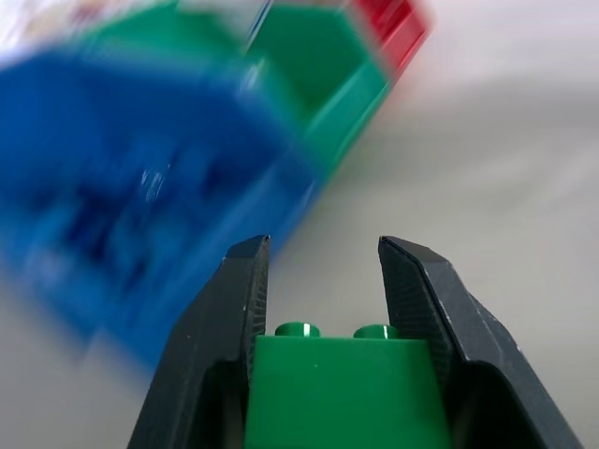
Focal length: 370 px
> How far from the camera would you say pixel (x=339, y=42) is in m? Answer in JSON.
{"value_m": 0.258}
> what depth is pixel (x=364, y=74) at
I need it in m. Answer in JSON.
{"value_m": 0.247}
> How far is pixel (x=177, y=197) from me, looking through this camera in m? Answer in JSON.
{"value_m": 0.209}
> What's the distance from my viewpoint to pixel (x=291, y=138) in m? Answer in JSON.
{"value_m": 0.178}
